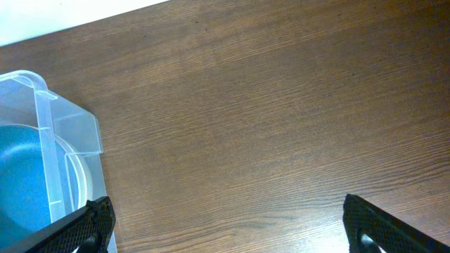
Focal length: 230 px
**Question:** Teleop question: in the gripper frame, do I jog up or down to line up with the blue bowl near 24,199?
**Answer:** Down.

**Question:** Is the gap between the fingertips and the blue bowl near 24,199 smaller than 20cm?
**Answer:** No.

